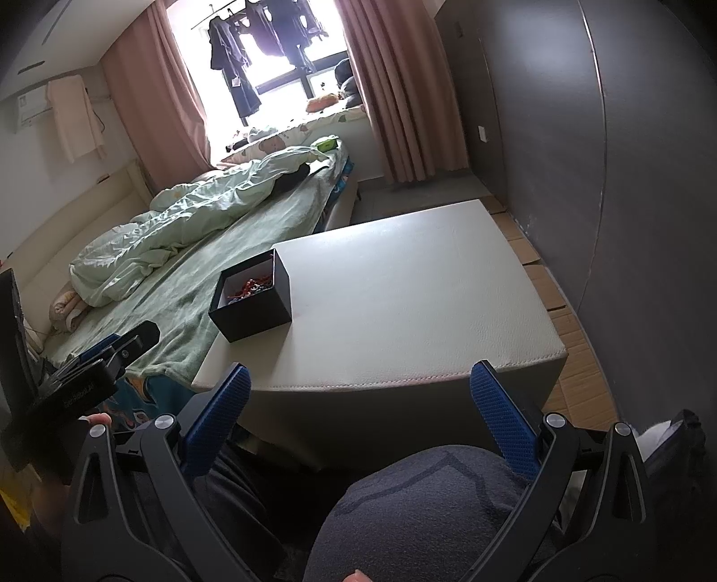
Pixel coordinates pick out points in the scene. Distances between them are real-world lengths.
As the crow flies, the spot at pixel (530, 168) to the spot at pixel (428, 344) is 37.5in.
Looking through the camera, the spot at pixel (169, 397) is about 14.2in away.
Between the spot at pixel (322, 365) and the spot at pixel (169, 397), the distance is 12.3in.
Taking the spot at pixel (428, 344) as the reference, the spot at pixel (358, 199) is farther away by 64.3in.
